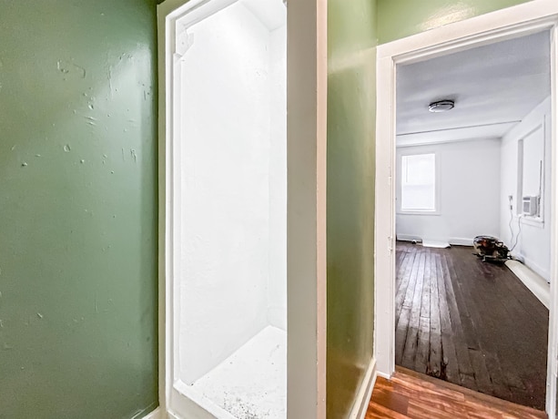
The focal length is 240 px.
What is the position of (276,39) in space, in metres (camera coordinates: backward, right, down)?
(-2.03, -0.02, -1.42)

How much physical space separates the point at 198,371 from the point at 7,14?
1.73 metres

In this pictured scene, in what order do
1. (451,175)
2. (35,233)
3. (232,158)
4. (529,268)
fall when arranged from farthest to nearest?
(451,175), (529,268), (232,158), (35,233)

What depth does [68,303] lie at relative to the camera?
2.86 feet

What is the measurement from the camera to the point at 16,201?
0.76 meters

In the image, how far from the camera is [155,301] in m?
1.14

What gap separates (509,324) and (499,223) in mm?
4550

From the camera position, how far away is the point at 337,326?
0.89 m

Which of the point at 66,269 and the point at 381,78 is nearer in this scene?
the point at 66,269

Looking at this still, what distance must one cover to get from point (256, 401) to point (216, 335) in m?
0.46

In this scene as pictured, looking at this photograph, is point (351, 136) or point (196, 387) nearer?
point (351, 136)

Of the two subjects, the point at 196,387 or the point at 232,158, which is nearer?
the point at 196,387

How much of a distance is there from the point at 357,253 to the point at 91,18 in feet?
4.68

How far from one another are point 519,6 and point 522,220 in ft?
15.1

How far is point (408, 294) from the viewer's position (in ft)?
9.26

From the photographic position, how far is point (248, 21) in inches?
71.7

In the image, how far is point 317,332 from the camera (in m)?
0.72

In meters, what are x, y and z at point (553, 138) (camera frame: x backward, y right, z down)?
(-1.12, 1.29, -0.33)

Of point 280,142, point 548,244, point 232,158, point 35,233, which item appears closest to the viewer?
point 35,233

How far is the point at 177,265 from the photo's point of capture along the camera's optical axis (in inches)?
46.1

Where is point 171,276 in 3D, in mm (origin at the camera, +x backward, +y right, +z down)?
(-1144, -504, 314)

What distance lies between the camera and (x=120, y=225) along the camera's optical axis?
101 cm

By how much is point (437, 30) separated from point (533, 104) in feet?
12.3
